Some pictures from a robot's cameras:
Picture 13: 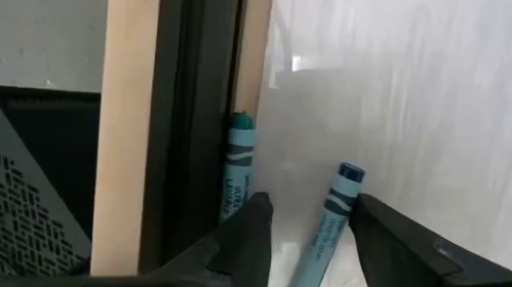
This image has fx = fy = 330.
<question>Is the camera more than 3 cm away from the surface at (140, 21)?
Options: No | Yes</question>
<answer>Yes</answer>
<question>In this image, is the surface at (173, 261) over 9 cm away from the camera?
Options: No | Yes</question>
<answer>No</answer>
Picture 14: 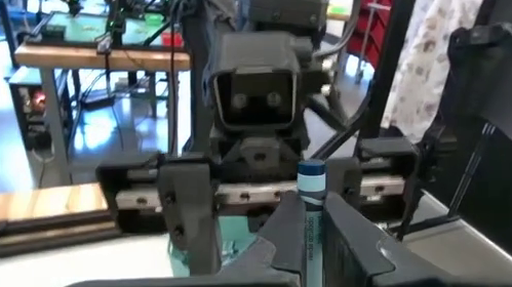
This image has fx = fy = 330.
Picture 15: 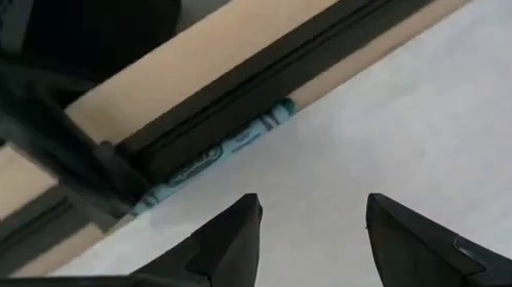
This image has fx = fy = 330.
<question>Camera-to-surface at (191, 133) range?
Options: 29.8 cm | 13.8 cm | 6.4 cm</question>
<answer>13.8 cm</answer>
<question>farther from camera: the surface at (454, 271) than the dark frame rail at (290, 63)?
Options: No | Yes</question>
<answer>No</answer>
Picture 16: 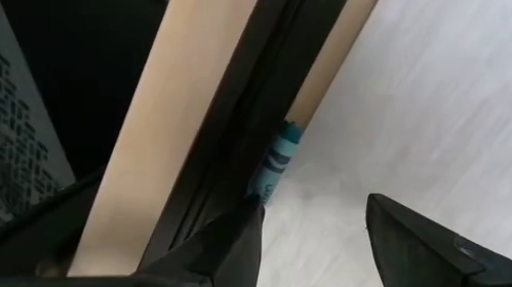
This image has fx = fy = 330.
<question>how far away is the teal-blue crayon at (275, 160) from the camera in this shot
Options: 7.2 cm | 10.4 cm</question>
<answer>10.4 cm</answer>
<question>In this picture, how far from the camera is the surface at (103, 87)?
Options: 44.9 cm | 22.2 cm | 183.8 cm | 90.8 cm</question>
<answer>44.9 cm</answer>
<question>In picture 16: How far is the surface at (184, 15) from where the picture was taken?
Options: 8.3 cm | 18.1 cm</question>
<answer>8.3 cm</answer>
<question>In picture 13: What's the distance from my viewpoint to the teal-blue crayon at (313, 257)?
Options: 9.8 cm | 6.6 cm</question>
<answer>9.8 cm</answer>
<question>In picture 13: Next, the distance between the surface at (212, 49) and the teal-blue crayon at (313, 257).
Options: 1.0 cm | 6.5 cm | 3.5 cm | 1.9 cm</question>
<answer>6.5 cm</answer>
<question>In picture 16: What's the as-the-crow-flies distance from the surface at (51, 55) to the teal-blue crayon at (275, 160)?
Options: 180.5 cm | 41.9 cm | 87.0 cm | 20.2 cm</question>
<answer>41.9 cm</answer>
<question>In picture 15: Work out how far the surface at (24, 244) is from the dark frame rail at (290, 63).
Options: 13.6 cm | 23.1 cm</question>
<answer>13.6 cm</answer>
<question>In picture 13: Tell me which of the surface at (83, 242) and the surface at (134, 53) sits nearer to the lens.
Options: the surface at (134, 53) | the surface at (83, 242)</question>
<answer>the surface at (134, 53)</answer>
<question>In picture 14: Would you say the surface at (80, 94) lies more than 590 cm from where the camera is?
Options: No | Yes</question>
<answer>No</answer>
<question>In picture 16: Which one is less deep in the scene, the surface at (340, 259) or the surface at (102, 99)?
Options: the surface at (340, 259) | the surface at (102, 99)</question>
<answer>the surface at (340, 259)</answer>
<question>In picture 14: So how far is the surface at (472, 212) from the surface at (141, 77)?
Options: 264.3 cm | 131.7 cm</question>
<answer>264.3 cm</answer>
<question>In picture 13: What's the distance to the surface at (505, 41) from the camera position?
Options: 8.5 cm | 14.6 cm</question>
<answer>8.5 cm</answer>
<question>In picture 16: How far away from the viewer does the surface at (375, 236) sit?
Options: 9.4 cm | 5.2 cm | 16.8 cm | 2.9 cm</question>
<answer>9.4 cm</answer>
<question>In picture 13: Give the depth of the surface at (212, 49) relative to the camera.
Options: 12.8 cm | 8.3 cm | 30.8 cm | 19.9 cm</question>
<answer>8.3 cm</answer>
